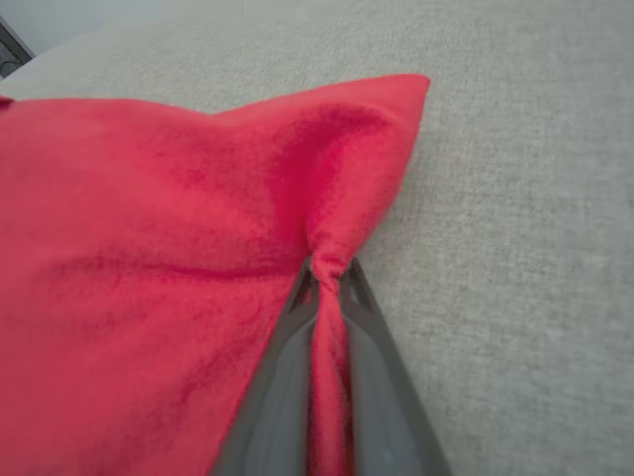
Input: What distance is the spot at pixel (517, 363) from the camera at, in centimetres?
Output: ~7.9 centimetres.
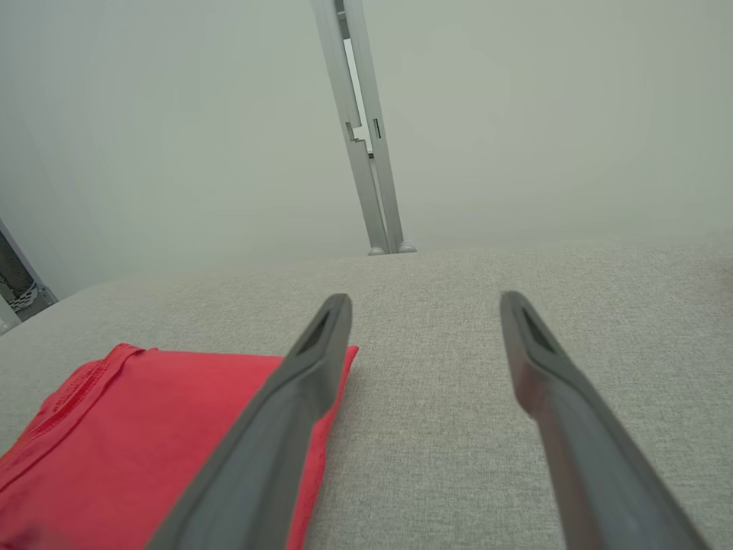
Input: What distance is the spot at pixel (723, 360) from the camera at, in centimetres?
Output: ~22.5 centimetres.
